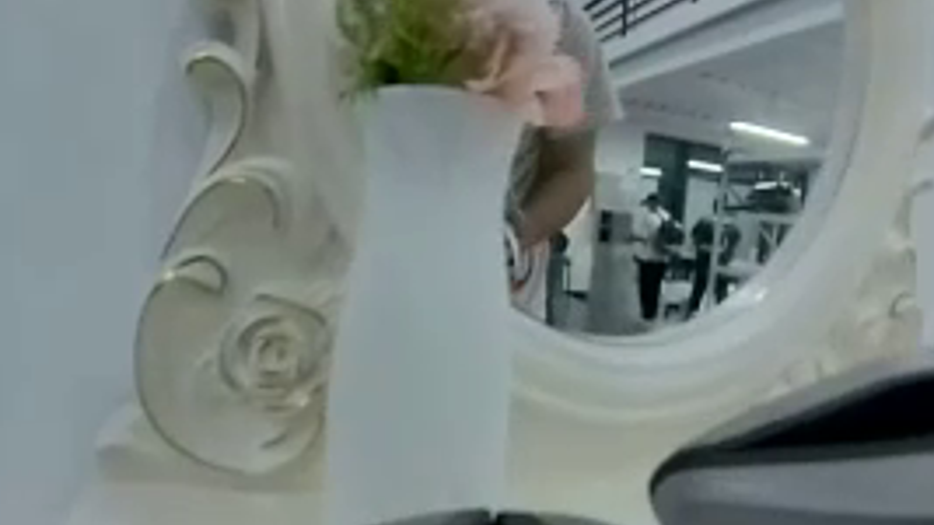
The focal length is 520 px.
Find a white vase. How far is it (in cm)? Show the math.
Pixel: (418, 372)
Opposite edges: (344, 307), (509, 314)
Apparent size = √((509 − 344)² + (314 − 307)²) = 165 px
Actual size ≈ 7.4 cm
Distance from the camera = focal length × actual size ÷ apparent size = 520 × 7.4 ÷ 165 = 23.3 cm
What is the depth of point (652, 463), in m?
0.370
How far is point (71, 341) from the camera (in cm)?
30.3
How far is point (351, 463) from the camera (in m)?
0.229
